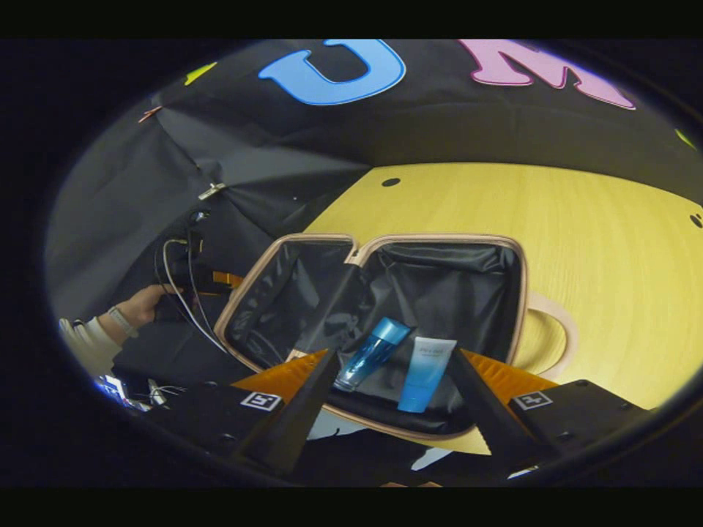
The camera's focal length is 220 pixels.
Q: Determine whether the spot at pixel x=423, y=195 is located at a distance greater than 20 cm from the camera.
A: Yep
Q: What is the direct line distance between the tube at pixel x=425, y=372 and the suitcase at pixel x=387, y=293? Use centimeters.
A: ~15.1 cm
Q: Say which is more distant from the camera: the suitcase at pixel x=387, y=293 or the spot at pixel x=465, y=238.
A: The suitcase at pixel x=387, y=293
Q: Depth reading at the tube at pixel x=425, y=372? Use centimeters.
A: ~22.8 cm
